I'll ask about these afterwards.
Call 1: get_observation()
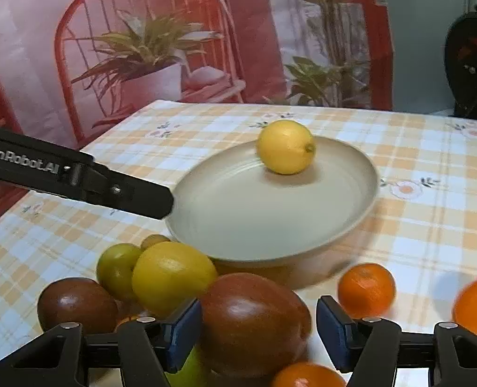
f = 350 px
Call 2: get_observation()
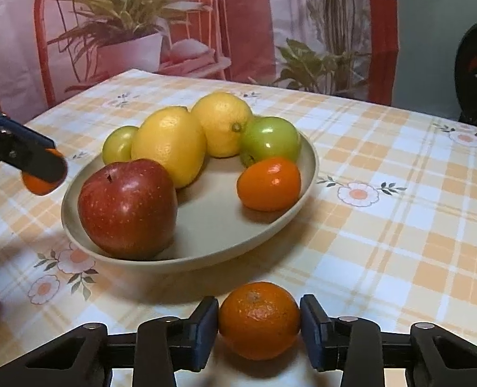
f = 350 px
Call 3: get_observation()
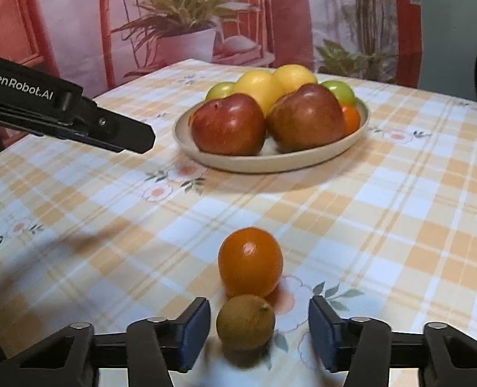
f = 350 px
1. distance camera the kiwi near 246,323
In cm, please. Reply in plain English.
I'd say 13.3 cm.
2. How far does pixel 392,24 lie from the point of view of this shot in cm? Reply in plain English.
87.4 cm or so.
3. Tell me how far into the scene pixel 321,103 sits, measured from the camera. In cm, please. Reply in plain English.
About 25.8 cm.
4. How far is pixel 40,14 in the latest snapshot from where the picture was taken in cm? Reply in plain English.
It's roughly 63.2 cm from the lens.
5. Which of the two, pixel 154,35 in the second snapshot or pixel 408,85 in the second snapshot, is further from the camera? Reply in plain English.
Pixel 408,85 in the second snapshot is farther.
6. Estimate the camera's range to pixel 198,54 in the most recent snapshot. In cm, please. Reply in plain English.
Roughly 80.3 cm.
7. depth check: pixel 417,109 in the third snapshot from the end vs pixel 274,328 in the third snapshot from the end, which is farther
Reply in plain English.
Probably pixel 417,109 in the third snapshot from the end.
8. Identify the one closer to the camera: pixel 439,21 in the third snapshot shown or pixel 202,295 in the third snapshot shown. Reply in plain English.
Pixel 202,295 in the third snapshot shown is closest.
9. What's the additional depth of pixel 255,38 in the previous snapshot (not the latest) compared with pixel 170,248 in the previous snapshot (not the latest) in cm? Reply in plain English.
54.4 cm behind.
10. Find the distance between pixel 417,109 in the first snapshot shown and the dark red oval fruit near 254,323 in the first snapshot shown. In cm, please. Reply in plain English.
Straight line: 158.1 cm.
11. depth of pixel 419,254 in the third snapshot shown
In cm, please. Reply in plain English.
19.3 cm from the camera.
